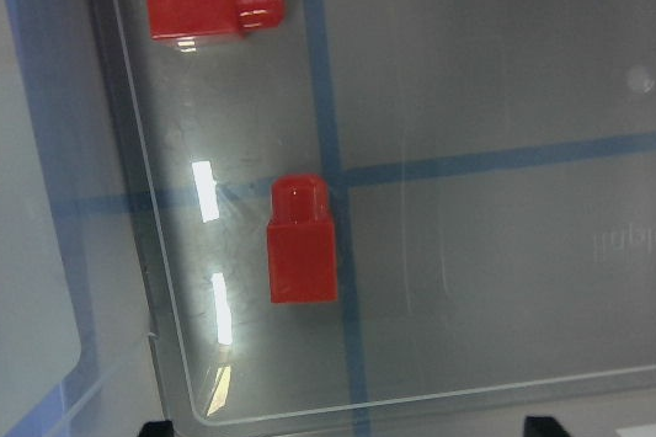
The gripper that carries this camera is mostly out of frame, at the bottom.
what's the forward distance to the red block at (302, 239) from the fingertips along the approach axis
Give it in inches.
4.1 inches
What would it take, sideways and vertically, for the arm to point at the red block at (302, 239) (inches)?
0.5 inches to the left, 1.6 inches up
